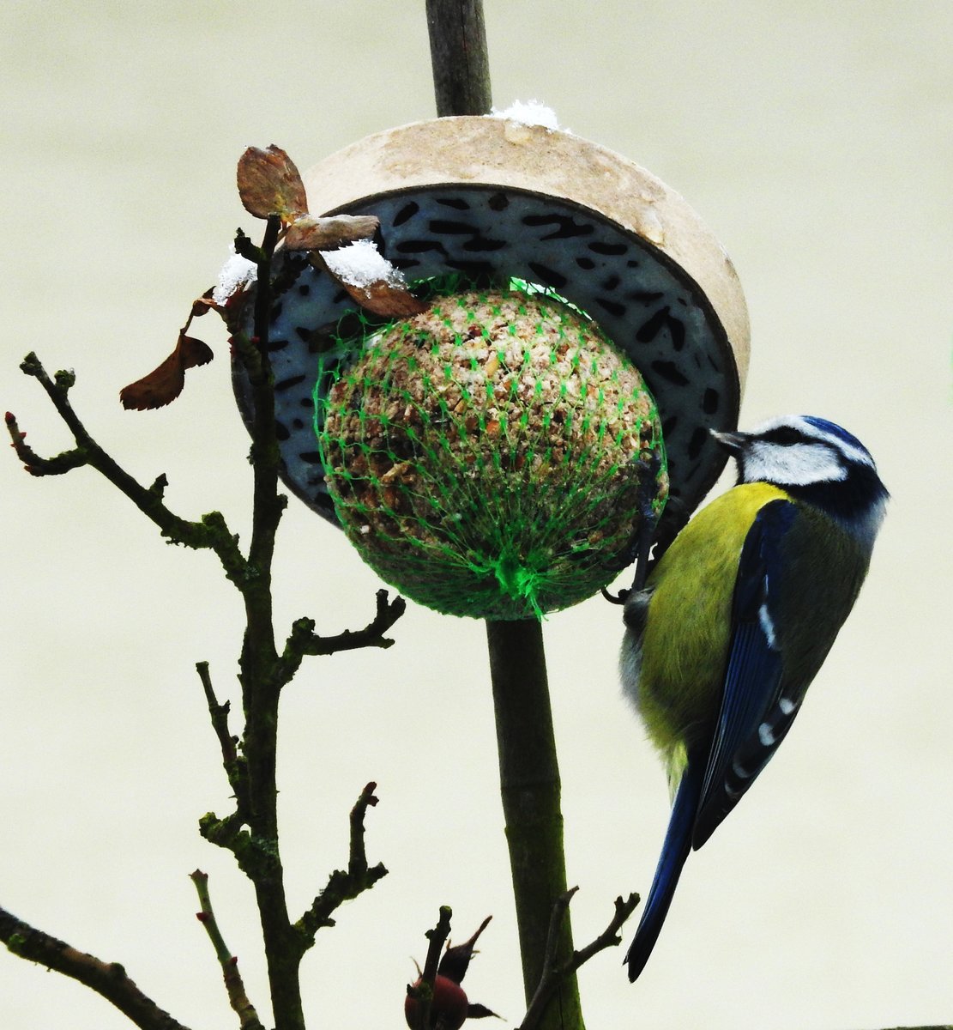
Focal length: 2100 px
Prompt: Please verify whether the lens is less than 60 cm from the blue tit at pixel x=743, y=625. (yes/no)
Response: yes

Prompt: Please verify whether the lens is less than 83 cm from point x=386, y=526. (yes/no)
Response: yes

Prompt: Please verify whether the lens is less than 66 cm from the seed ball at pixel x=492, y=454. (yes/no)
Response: yes

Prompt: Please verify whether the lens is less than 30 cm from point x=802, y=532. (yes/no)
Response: no

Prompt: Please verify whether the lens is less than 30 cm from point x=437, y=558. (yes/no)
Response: no

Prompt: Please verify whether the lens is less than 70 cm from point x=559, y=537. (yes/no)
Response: yes

